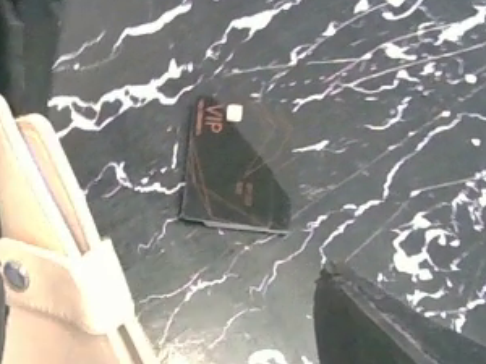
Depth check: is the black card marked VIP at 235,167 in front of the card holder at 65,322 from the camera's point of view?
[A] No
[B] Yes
A
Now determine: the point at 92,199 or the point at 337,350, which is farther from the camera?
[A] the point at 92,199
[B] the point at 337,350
A
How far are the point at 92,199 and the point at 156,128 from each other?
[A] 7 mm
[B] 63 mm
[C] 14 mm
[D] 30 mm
B
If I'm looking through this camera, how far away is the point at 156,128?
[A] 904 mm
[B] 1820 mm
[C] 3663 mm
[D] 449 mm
D
